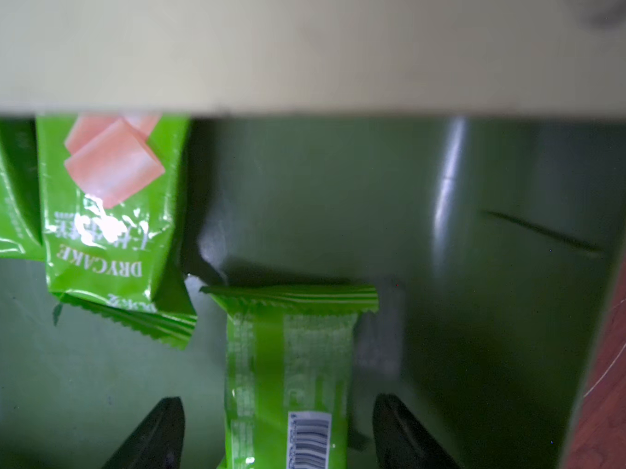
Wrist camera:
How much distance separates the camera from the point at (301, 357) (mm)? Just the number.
97
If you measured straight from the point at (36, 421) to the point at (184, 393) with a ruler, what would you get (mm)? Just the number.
63
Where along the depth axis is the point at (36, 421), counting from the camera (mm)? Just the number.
112
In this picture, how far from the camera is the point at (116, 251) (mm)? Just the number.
81
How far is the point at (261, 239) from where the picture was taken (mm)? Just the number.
103
